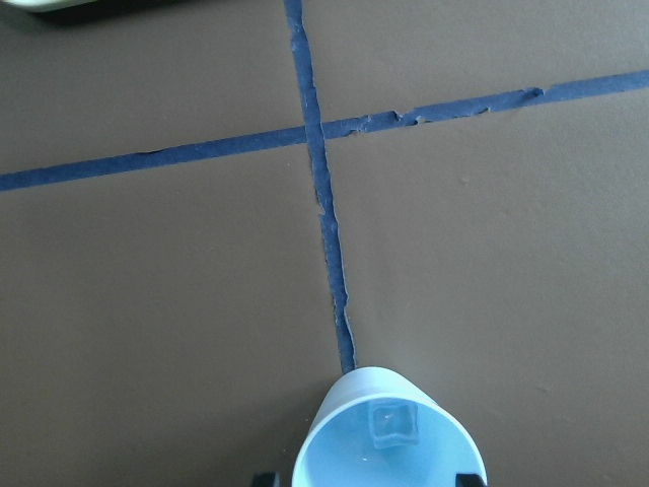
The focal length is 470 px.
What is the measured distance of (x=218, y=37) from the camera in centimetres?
27.0

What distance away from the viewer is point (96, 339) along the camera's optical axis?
273 mm

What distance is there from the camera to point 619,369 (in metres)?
0.26

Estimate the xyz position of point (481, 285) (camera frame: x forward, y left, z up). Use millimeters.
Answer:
(265, -88, -25)

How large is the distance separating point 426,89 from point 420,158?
3.9cm

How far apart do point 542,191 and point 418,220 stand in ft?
0.23

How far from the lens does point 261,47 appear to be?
0.27 m

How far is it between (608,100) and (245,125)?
0.674 feet

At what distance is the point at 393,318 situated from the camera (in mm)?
267

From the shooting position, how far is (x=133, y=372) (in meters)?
0.27

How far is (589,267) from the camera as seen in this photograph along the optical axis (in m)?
0.26

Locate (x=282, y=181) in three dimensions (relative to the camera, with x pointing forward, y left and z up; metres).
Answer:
(0.269, 0.025, 0.035)

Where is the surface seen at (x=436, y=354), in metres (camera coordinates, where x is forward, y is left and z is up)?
(0.266, -0.063, -0.064)

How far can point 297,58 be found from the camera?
268 millimetres

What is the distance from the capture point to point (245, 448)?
10.62 inches

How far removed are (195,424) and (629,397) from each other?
247 millimetres

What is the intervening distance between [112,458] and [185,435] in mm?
45

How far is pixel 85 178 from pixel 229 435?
0.17 metres
